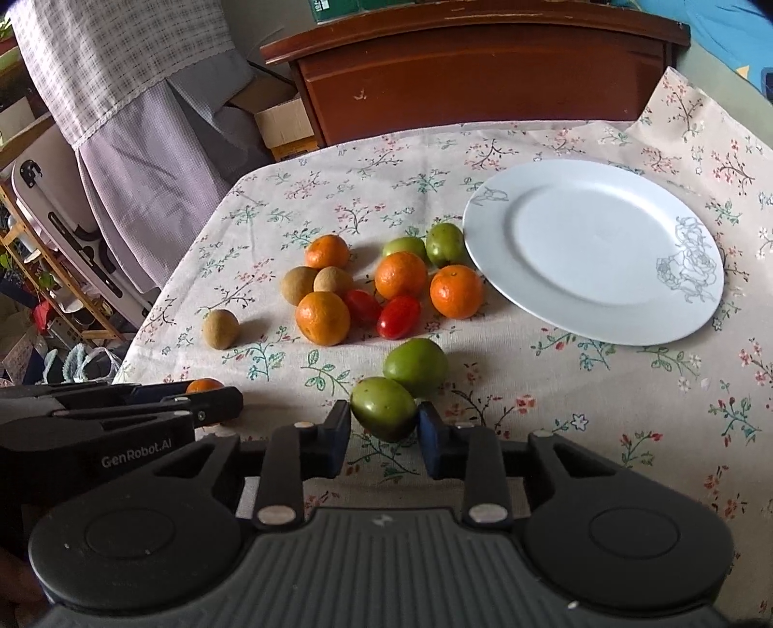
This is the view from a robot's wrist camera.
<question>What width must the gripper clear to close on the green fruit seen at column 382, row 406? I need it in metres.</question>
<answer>0.03 m wide.</answer>
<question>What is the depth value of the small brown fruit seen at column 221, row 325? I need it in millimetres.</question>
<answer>Maybe 233 mm.</answer>
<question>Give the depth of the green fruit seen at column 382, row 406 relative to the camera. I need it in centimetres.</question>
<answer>Estimated at 14 cm.</answer>
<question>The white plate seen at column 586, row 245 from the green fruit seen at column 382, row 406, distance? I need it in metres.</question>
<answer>They're about 0.19 m apart.</answer>
